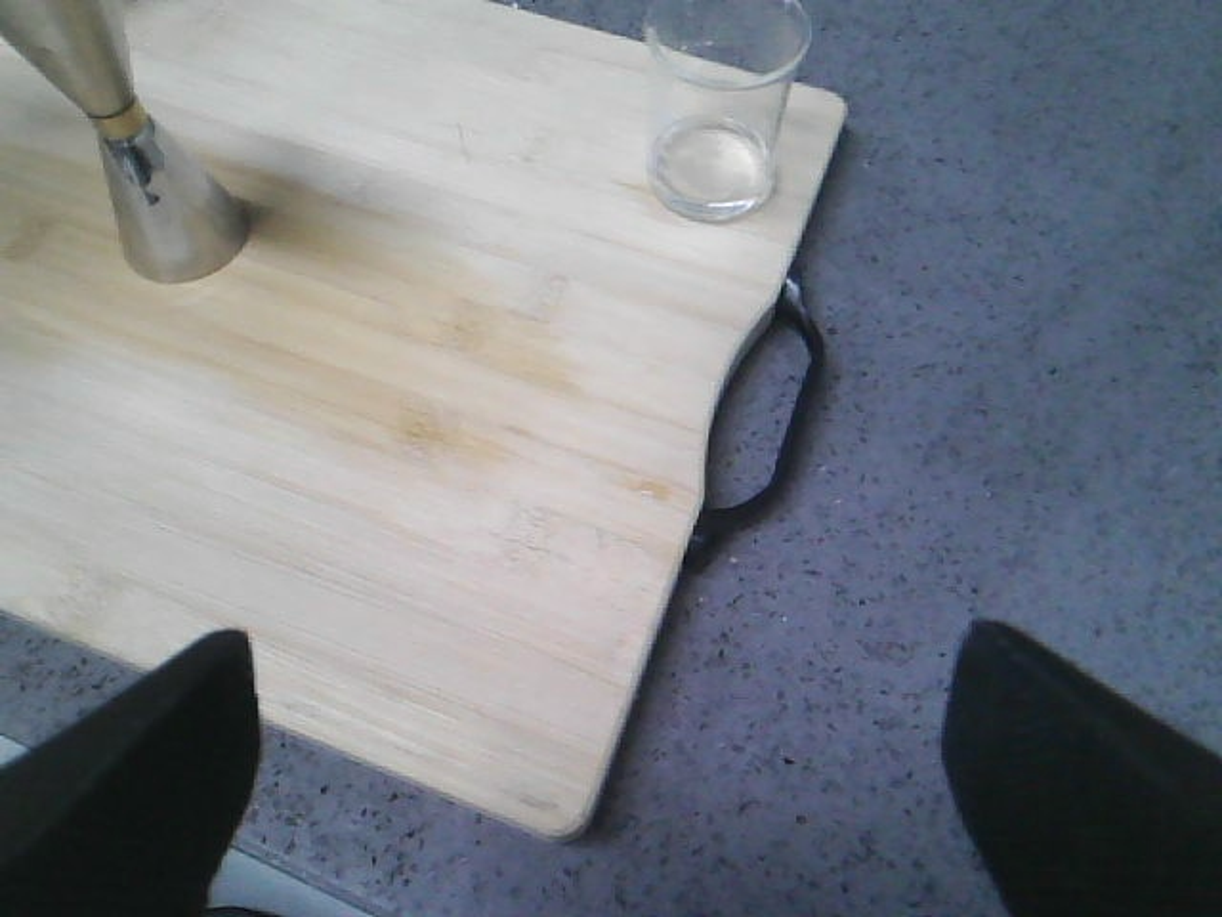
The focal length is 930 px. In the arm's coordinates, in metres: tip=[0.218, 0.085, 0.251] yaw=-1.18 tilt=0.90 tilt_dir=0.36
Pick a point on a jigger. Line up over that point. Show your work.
Jigger: at (180, 220)
Where the gripper would land: (608, 850)
Gap right in the picture ≈ -0.129 m
Gap up in the picture ≈ 0.178 m
Picture right, in the arm's axes = (cos(yaw), sin(yaw)) = (cos(-1.18), sin(-1.18)) = (0.381, -0.925)
Picture up, in the arm's axes = (-sin(yaw), cos(yaw)) = (0.925, 0.381)
Move = gap right · picture right + gap up · picture up = -0.129 · (0.381, -0.925) + 0.178 · (0.925, 0.381) = (0.116, 0.187) m
Goal = tip + move = (0.218, 0.085) + (0.116, 0.187) = (0.334, 0.272) m
Length of the move = √(0.116² + 0.187²) = 0.220 m
Lined up already (within 0.02 m)? 0.220 ≥ 0.02, so no
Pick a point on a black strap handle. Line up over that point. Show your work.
Black strap handle: at (718, 520)
Where the gripper would land: (608, 850)
Gap right in the picture ≈ 0.034 m
Gap up in the picture ≈ 0.085 m
Picture right, in the arm's axes = (cos(yaw), sin(yaw)) = (cos(-1.18), sin(-1.18)) = (0.381, -0.925)
Picture up, in the arm's axes = (-sin(yaw), cos(yaw)) = (0.925, 0.381)
Move = gap right · picture right + gap up · picture up = 0.034 · (0.381, -0.925) + 0.085 · (0.925, 0.381) = (0.092, 0.001) m
Goal = tip + move = (0.218, 0.085) + (0.092, 0.001) = (0.310, 0.086) m
Length of the move = √(0.092² + 0.001²) = 0.092 m
Lined up already (within 0.02 m)? 0.092 ≥ 0.02, so no
